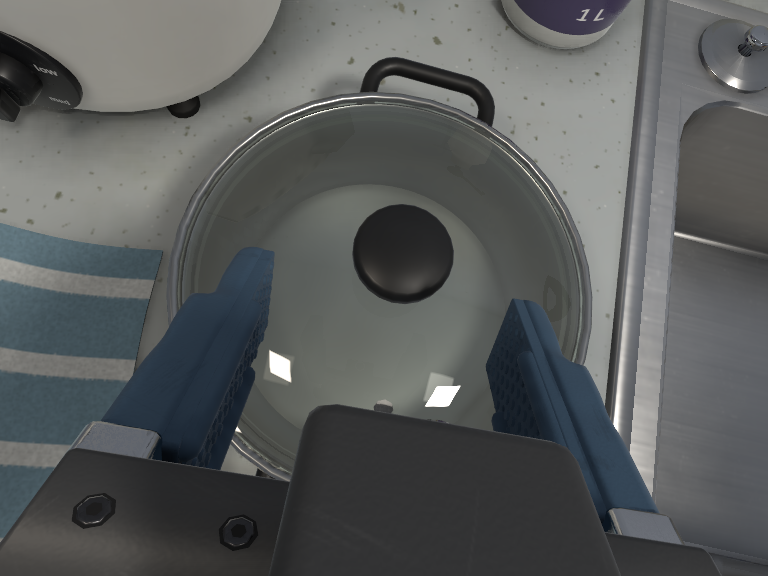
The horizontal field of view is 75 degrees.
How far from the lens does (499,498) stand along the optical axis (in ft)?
0.159

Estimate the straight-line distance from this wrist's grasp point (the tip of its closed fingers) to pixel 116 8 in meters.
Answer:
0.209

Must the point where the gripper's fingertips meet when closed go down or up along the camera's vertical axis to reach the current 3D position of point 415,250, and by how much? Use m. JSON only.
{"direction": "up", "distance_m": 0.022}

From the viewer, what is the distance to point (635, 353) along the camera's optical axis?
13.05 inches

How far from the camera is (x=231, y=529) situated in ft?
0.206

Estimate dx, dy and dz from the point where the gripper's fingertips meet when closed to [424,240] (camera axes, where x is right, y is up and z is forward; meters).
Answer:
(0.015, 0.027, 0.042)

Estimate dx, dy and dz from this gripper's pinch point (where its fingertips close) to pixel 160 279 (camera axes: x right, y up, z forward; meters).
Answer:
(-0.139, 0.013, 0.151)

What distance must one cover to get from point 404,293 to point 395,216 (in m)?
0.032

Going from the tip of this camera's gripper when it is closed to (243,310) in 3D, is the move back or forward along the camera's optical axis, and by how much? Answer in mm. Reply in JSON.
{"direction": "back", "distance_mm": 38}

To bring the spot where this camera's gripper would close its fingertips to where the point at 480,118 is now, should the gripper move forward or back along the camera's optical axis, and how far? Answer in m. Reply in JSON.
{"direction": "forward", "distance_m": 0.131}

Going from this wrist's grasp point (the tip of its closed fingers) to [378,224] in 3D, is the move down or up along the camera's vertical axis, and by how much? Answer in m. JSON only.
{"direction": "up", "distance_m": 0.033}

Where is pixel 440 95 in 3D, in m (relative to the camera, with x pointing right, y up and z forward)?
(0.041, 0.141, 0.365)

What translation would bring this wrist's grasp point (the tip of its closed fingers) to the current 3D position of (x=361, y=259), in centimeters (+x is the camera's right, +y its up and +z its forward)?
(-1.0, 1.9, 3.9)

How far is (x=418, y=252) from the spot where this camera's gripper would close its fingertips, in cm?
4.8

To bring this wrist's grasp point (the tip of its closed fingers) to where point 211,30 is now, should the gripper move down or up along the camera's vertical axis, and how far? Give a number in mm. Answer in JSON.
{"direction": "up", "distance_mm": 154}

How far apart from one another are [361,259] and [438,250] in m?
0.031

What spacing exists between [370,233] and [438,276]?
0.032 m

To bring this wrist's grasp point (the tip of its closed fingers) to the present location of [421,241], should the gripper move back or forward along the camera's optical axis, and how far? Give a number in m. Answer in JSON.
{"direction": "forward", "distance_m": 0.042}

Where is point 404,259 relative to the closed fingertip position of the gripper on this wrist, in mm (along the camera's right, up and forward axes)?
(7, 19, 39)

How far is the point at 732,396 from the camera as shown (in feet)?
1.770
